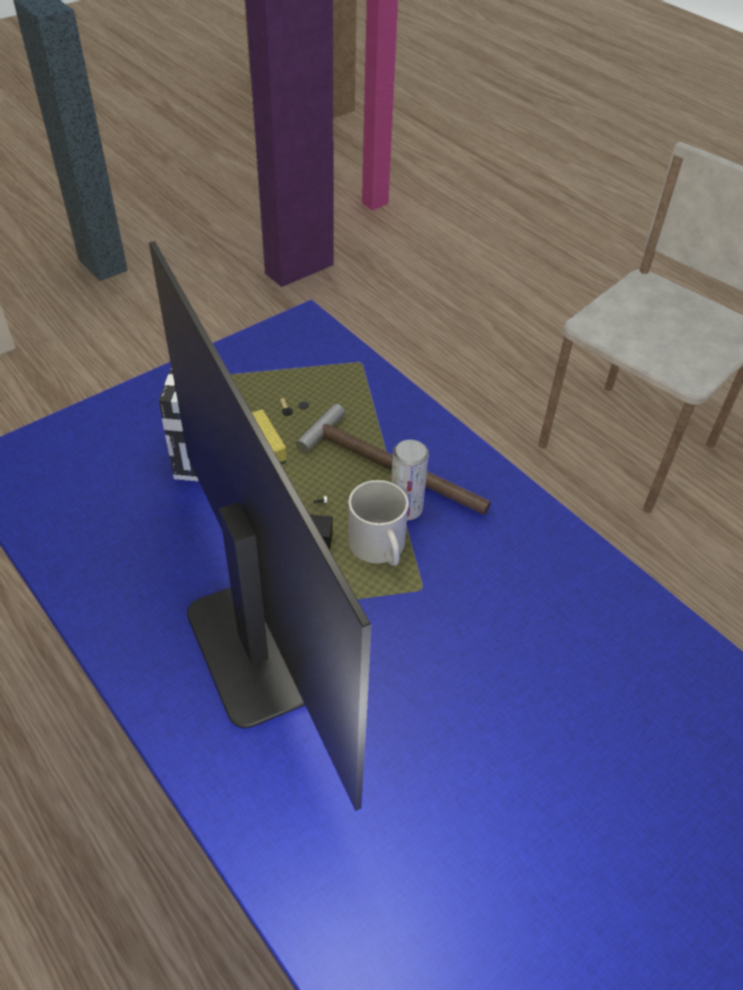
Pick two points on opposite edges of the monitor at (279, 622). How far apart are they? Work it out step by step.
True size ~ 63.9 cm
Endpoints: (167, 346), (356, 810)
Size in pixels = sqrt((356 - 167)**2 + (810 - 346)**2) = 501 px
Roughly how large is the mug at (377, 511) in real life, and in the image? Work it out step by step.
True size ~ 12.4 cm
Endpoints: (373, 562), (380, 480)
Size in pixels = sqrt((380 - 373)**2 + (562 - 480)**2) = 82 px
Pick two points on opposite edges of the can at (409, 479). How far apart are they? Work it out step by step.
True size ~ 5.1 cm
Endpoints: (391, 478), (425, 481)
Size in pixels = sqrt((425 - 391)**2 + (481 - 478)**2) = 34 px
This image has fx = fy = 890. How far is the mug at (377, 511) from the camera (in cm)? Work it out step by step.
Distance = focal length * true size / size in pixels = 890 * 12.4 / 82 = 134.6 cm
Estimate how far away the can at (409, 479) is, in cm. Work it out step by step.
Distance = focal length * true size / size in pixels = 890 * 5.1 / 34 = 133.5 cm
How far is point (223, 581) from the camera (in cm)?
131.5
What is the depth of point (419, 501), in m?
1.37
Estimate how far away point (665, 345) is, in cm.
240.2
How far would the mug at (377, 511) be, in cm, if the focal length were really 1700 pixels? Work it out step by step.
Distance = focal length * true size / size in pixels = 1700 * 12.4 / 82 = 257.1 cm
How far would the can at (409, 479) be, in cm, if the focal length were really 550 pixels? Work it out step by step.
Distance = focal length * true size / size in pixels = 550 * 5.1 / 34 = 82.5 cm
